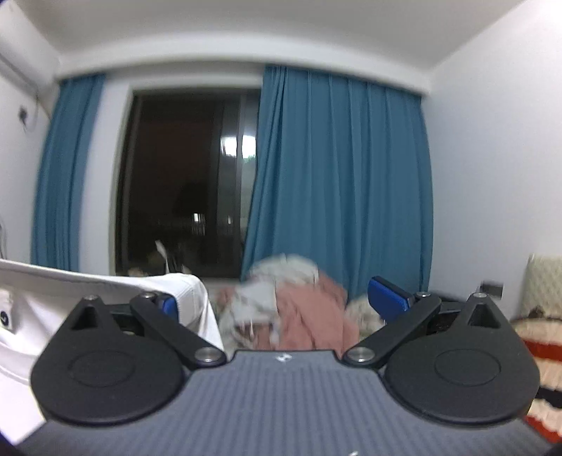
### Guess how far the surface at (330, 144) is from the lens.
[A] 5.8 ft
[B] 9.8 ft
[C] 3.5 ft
A

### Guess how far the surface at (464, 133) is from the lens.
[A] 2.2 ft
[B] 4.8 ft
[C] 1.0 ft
B

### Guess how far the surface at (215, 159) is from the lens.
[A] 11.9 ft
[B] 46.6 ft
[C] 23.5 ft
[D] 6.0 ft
D

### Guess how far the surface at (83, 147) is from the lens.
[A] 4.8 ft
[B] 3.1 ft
A

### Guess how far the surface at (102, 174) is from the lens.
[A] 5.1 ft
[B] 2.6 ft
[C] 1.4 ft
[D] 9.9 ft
A

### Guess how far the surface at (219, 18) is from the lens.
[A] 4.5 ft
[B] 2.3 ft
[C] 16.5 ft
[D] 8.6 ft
A

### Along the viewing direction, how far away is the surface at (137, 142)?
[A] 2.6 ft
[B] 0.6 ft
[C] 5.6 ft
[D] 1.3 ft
C

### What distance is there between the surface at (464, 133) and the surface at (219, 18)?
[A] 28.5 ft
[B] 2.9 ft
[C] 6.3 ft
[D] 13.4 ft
C

